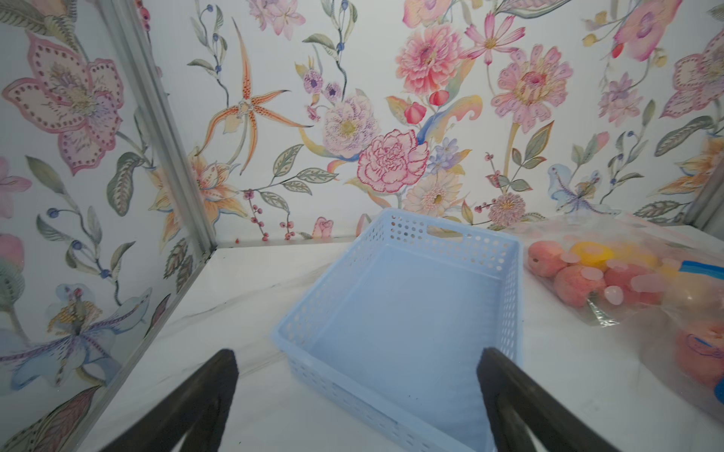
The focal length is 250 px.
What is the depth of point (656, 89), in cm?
51.2
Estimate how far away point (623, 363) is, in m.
0.331
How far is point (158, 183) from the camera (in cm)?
48.2
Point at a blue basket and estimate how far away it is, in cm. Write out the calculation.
Location: (383, 338)
Edge pixels: (376, 429), (428, 216)
Size in the image = √((428 - 376)² + (429 - 216)²) = 219 px
Real size ≈ 33.1 cm
Distance = focal length · real size / size in the image = 250 · 33.1 / 219 = 37.8 cm
